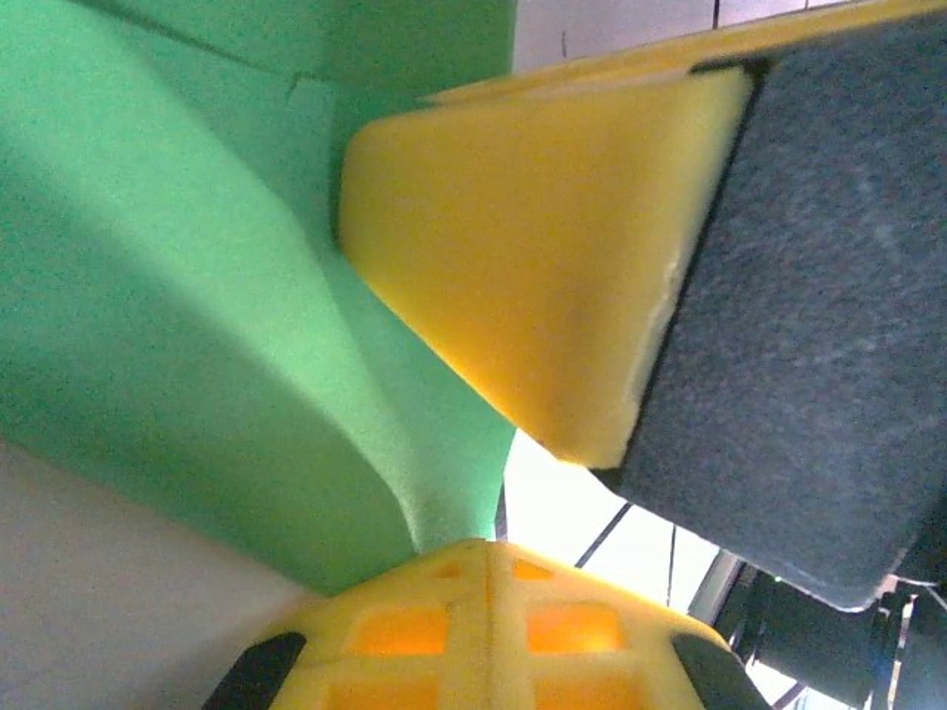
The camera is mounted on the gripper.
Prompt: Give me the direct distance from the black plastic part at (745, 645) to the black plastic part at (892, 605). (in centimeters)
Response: 8.1 centimetres or so.

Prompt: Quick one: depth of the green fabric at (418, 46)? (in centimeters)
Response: It's 7.1 centimetres away.

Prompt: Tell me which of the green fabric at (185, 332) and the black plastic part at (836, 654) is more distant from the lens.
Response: The black plastic part.

